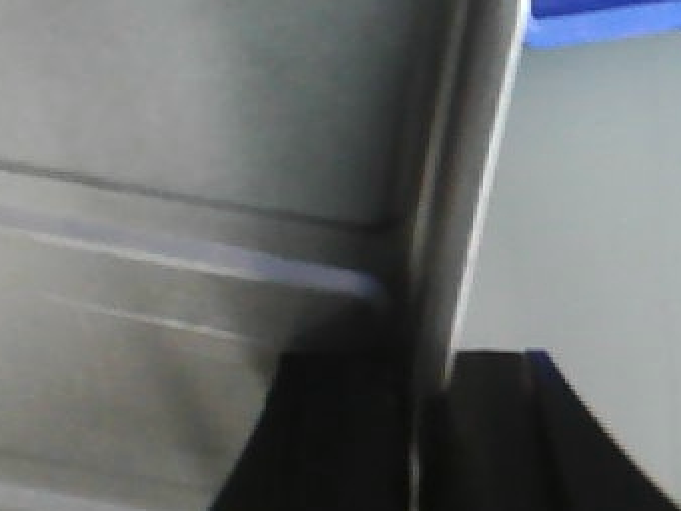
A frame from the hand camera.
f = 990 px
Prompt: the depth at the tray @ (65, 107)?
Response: 128mm.

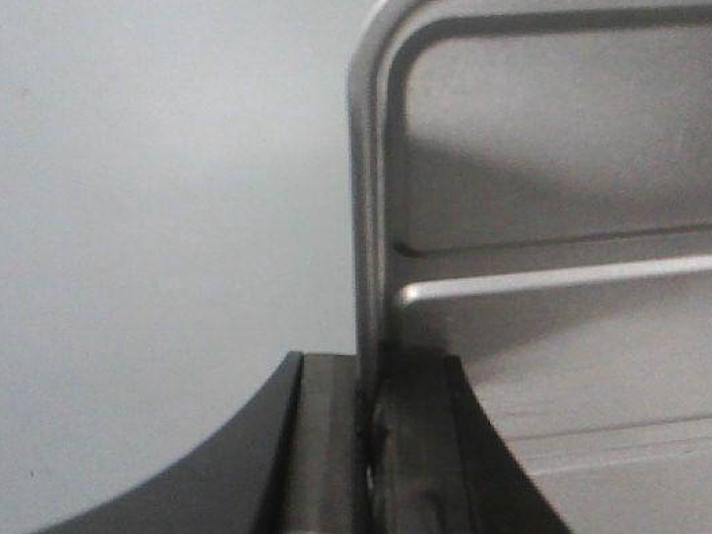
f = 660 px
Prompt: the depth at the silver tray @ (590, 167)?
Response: 114mm.

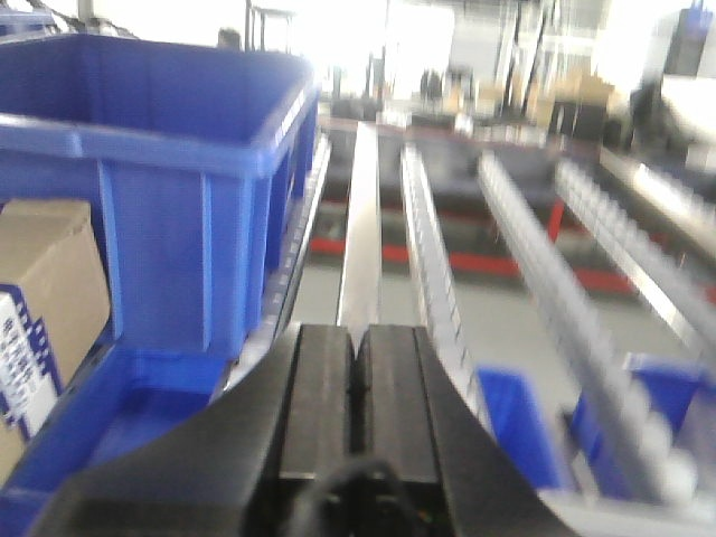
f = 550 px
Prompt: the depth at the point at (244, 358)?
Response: 437mm.

